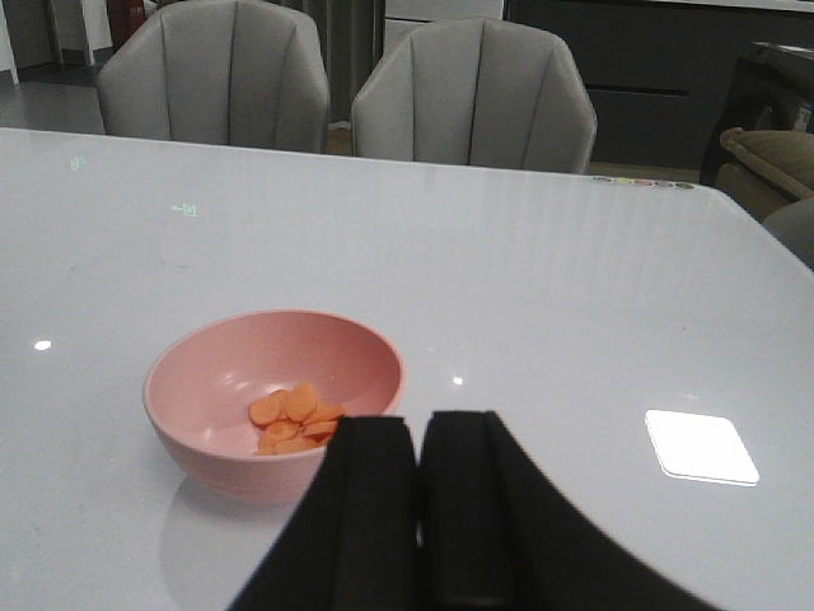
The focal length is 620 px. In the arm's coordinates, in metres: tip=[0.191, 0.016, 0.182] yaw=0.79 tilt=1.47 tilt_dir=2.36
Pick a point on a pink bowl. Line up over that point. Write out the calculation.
Pink bowl: at (201, 387)
Spot straight below the gripper: (419, 462)
Offset right in the image: about -0.121 m
Offset up in the image: about 0.208 m
Image right, in the arm's axes = (cos(yaw), sin(yaw)) = (cos(0.79), sin(0.79)) = (0.704, 0.710)
Image up, in the arm's axes = (-sin(yaw), cos(yaw)) = (-0.710, 0.704)
Move = offset right * image right + offset up * image up = -0.121 * (0.704, 0.710) + 0.208 * (-0.710, 0.704) = (-0.233, 0.061) m
Goal = tip + move = (0.191, 0.016) + (-0.233, 0.061) = (-0.042, 0.077) m
Length of the move = sqrt((-0.233)^2 + 0.061^2) = 0.241 m
Lined up before moving (within 0.02 m)? 0.241 >= 0.02, so no
